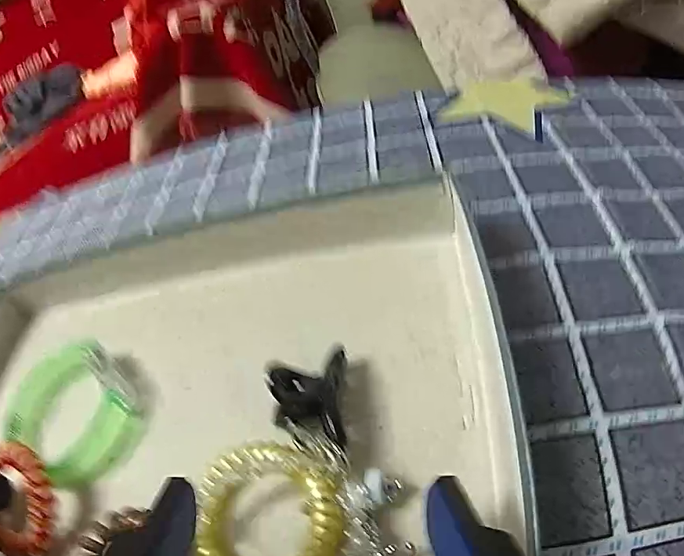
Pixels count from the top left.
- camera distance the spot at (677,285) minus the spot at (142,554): 4.2 in
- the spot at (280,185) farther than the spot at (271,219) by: 3.0 in
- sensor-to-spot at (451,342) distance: 7.3 in
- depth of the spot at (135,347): 8.9 in
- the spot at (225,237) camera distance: 9.4 in
